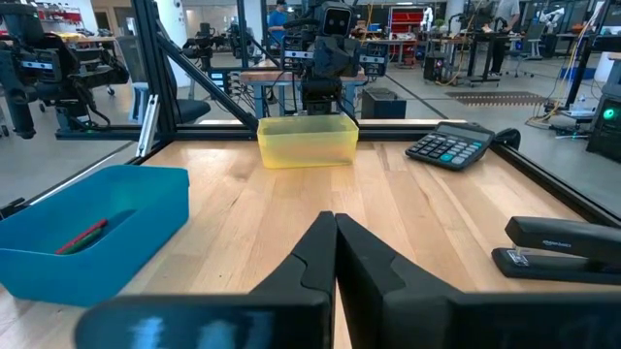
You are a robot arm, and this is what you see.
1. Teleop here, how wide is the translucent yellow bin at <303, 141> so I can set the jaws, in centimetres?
Probably around 18.1 centimetres.
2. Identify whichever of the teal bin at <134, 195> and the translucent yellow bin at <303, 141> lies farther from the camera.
The translucent yellow bin is the farther one.
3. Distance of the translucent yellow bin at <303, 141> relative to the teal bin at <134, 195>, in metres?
Roughly 0.287 metres.
